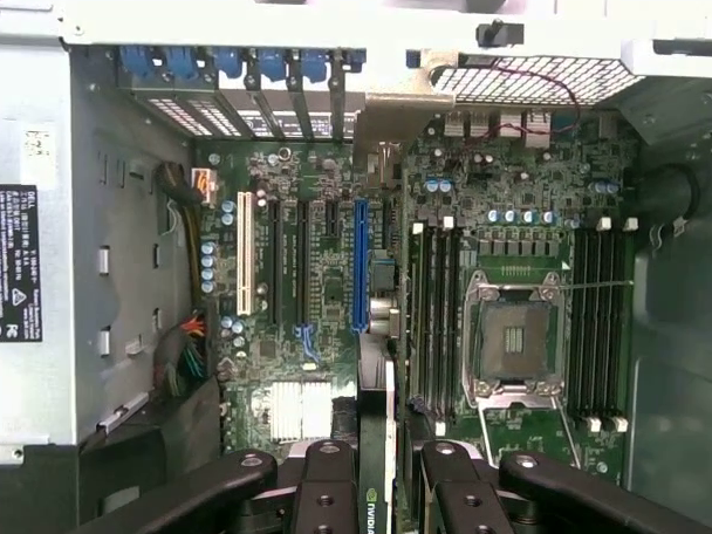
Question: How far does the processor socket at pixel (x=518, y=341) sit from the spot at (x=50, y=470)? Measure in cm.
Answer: roughly 29.2 cm

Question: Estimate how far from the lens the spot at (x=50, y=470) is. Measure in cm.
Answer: roughly 19.1 cm

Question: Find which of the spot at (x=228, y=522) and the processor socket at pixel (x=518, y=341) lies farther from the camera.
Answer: the processor socket at pixel (x=518, y=341)

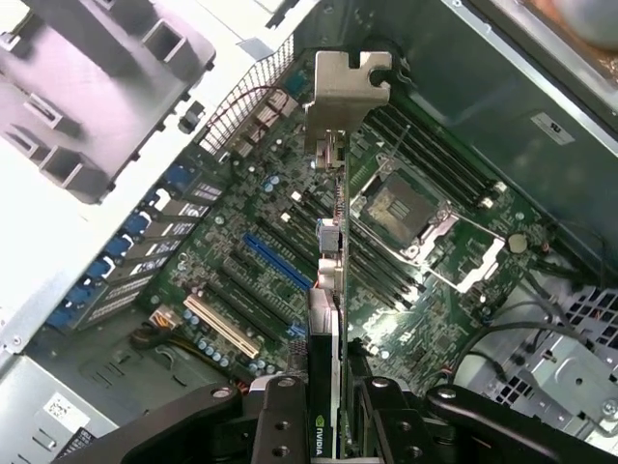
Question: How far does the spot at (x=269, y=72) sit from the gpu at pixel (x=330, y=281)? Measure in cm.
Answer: roughly 19.8 cm

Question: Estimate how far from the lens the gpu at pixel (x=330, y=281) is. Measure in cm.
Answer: roughly 15.6 cm

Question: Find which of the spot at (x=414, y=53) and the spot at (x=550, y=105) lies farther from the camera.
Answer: the spot at (x=414, y=53)

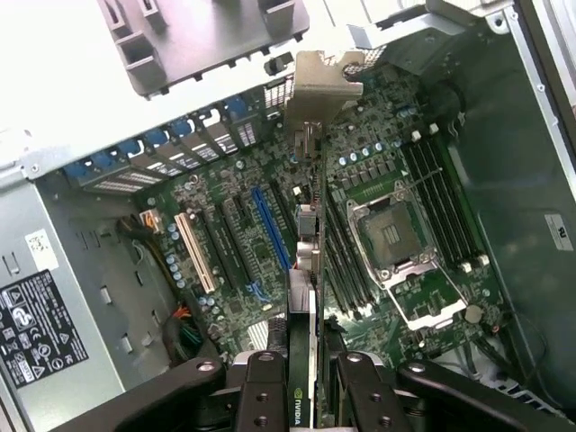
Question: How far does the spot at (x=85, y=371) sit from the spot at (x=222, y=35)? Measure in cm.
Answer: roughly 34.2 cm

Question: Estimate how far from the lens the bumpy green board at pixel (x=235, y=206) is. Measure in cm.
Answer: roughly 37.2 cm

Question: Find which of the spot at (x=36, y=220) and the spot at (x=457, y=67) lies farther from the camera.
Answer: the spot at (x=457, y=67)

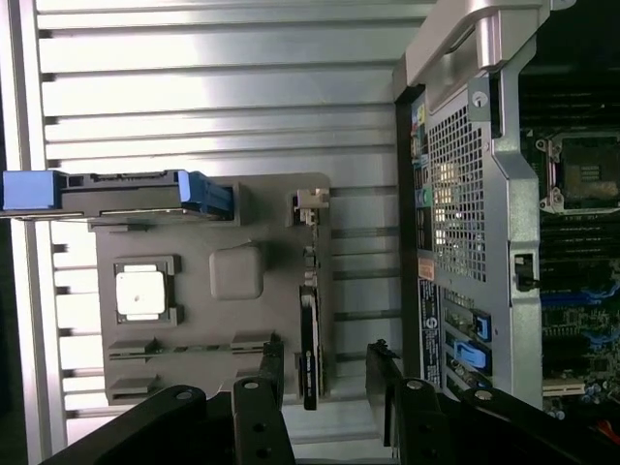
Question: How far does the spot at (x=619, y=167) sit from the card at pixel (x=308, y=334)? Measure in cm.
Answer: roughly 32.6 cm

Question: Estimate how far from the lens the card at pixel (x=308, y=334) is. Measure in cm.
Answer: roughly 28.5 cm

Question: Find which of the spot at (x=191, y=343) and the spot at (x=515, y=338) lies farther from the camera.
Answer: the spot at (x=191, y=343)

